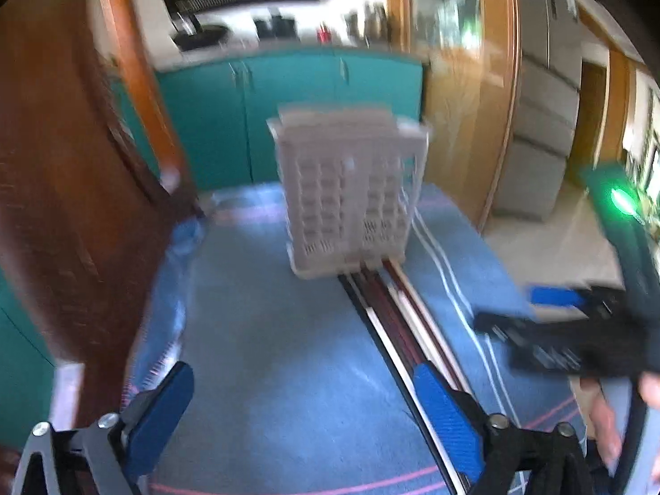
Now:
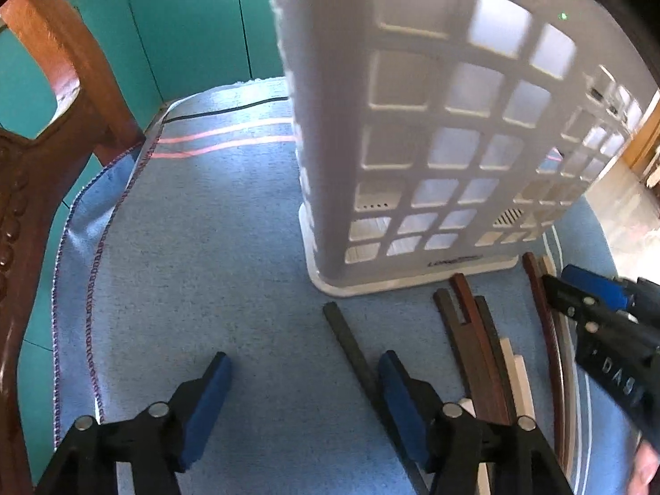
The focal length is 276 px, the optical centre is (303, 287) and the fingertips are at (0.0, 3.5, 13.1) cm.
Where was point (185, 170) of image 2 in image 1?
[233, 232]
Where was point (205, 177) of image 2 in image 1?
[243, 235]
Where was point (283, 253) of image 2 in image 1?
[280, 263]
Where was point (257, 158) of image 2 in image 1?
[269, 227]
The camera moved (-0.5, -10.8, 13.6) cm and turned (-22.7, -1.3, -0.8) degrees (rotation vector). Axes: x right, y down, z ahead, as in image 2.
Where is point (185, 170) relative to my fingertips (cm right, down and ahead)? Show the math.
In image 1: (233, 232)
Lens distortion: too large to triangulate
Estimated depth: about 18.0 cm
Right of the camera: about -8.8 cm
Down from the camera: about -8.7 cm
Offset = (right, down, depth) - fingertips = (-8.8, -8.7, 18.0) - (0.0, 3.5, 13.1) = (-8.8, -12.2, 4.9) cm
Between the fingers? no
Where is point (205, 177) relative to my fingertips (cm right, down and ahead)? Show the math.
In image 1: (243, 235)
Lens distortion: too large to triangulate
Estimated depth: about 17.5 cm
Right of the camera: about -6.9 cm
Down from the camera: about -7.7 cm
Offset = (right, down, depth) - fingertips = (-6.9, -7.7, 17.5) - (0.0, 3.5, 13.1) = (-6.9, -11.2, 4.4) cm
Between the fingers? no
